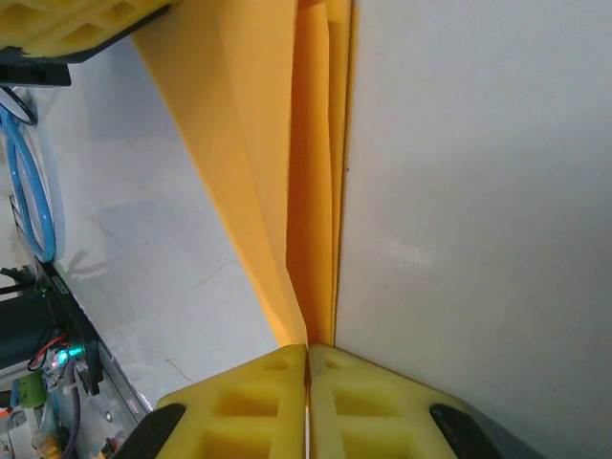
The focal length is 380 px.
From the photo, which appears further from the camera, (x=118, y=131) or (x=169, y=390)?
(x=169, y=390)

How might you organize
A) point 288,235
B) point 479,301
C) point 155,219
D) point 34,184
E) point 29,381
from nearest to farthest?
point 479,301, point 288,235, point 155,219, point 34,184, point 29,381

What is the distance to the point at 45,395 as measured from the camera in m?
0.72

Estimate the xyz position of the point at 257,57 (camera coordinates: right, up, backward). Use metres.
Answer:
(-0.010, 0.038, -0.084)

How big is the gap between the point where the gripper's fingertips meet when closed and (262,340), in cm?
2.4

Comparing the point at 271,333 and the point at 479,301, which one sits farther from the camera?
the point at 271,333

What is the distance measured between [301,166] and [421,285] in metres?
0.03

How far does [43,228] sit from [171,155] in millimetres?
288

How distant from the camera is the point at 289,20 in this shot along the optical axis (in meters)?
0.07

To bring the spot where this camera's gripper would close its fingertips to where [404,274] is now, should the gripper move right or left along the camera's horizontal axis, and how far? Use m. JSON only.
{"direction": "right", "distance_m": 0.017}

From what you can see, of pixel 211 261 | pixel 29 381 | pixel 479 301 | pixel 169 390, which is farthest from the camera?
pixel 29 381

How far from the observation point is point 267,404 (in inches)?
2.85

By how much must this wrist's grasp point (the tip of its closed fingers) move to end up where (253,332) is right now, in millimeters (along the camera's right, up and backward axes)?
(-17, 2, -22)

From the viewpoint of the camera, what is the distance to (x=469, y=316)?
0.06 m

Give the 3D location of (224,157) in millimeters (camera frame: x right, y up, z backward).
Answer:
(-22, 20, -106)

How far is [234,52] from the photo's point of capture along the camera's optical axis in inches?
3.55

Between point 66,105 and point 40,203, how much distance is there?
0.15 metres

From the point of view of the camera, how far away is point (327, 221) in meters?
0.08

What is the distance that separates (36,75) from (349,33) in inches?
4.53

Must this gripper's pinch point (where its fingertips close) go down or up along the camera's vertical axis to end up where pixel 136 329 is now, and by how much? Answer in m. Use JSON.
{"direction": "down", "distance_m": 0.024}

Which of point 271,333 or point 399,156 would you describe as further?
point 271,333

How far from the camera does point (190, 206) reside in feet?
0.42

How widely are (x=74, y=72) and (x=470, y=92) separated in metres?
0.21

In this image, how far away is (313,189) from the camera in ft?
0.26

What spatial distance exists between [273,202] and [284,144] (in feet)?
0.05

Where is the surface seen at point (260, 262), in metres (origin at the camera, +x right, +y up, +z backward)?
(-0.012, -0.009, -0.104)

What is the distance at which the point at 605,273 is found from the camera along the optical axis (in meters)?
0.05
